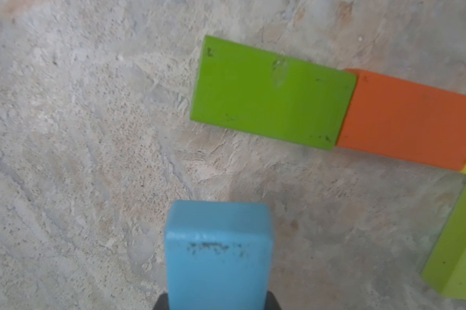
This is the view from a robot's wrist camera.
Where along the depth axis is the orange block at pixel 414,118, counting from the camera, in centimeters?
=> 11.1 cm
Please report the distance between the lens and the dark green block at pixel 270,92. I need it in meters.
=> 0.106 m
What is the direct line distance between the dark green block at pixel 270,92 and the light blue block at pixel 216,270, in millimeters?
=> 65 mm
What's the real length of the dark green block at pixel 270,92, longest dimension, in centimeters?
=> 6.2 cm
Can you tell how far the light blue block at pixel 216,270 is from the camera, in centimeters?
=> 7.4 cm
